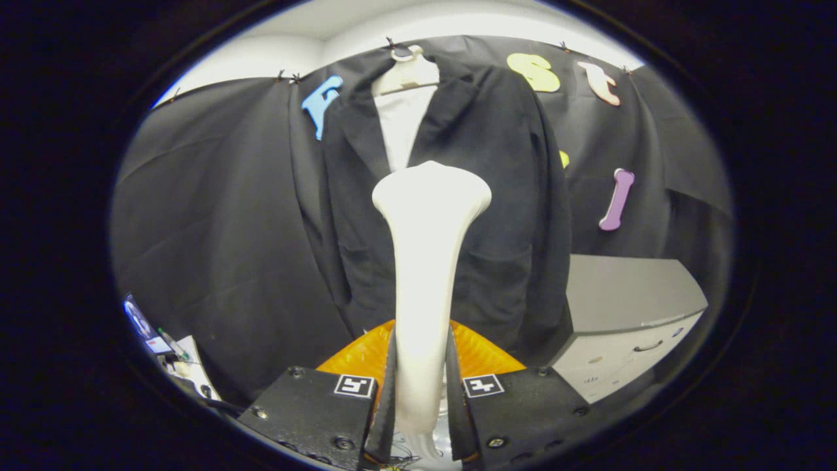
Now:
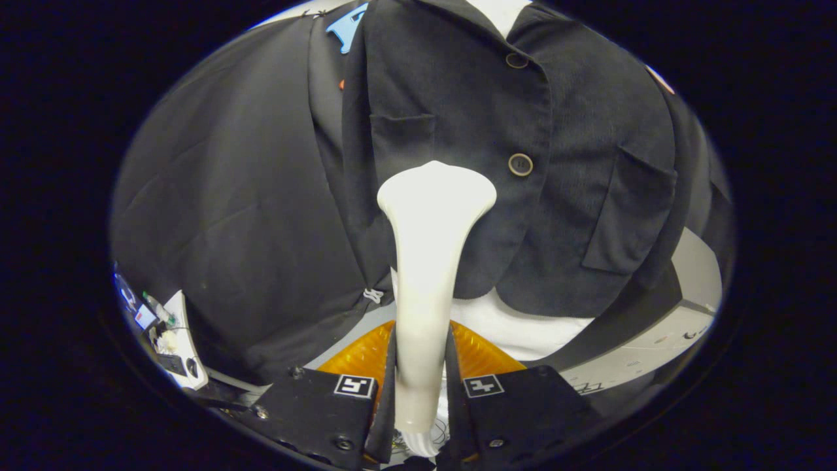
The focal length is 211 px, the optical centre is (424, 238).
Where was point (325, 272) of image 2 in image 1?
[317, 333]
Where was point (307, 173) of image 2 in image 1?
[298, 253]
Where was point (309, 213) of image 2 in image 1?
[302, 284]
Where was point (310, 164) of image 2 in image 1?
[300, 245]
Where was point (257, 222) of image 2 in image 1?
[261, 289]
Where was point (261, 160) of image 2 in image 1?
[261, 240]
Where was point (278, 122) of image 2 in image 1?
[272, 209]
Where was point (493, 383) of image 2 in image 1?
on the gripper
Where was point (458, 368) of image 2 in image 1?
on the gripper
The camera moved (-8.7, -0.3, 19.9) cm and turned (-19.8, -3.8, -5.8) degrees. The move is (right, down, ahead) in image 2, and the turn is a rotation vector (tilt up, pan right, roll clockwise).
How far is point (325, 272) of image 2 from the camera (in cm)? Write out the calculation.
Same point in image 1: (317, 333)
Lens distortion: too large to triangulate
Depth by eye ~ 91.7 cm
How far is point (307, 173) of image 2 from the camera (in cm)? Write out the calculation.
Same point in image 1: (298, 253)
Lens distortion: too large to triangulate
Depth by eye ~ 64.4 cm
